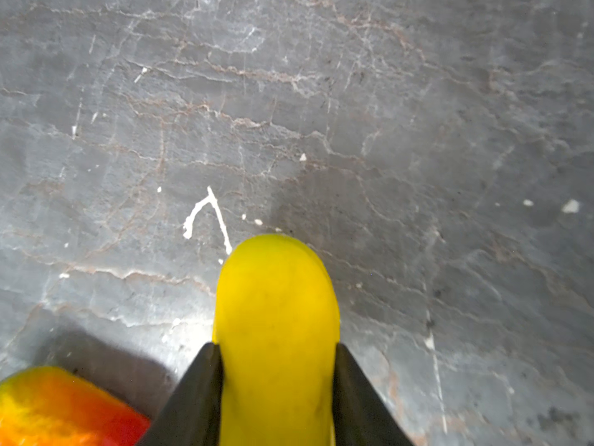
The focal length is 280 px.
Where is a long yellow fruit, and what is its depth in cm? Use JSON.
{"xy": [277, 312], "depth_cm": 8.0}
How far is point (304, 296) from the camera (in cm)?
8.3
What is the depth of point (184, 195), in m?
0.13
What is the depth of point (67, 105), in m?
0.14
